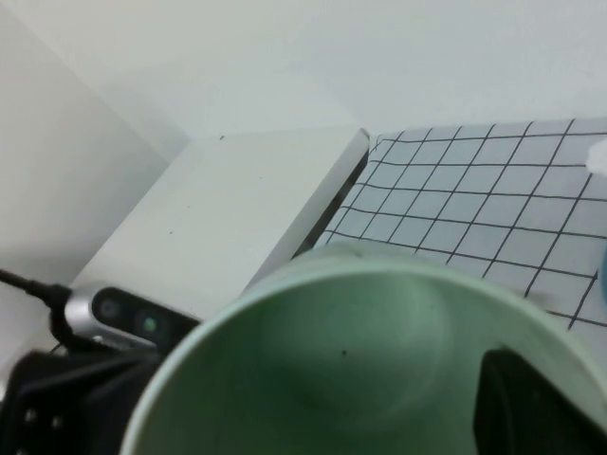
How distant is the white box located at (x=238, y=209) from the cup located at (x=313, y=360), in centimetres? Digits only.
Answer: 73.8
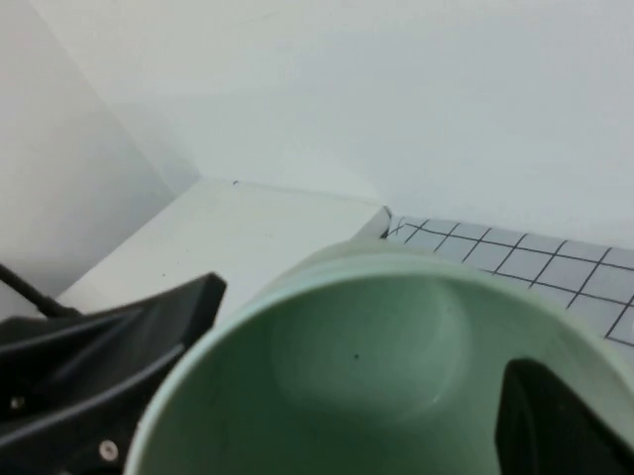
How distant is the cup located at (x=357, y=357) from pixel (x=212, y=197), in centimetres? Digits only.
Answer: 98.6
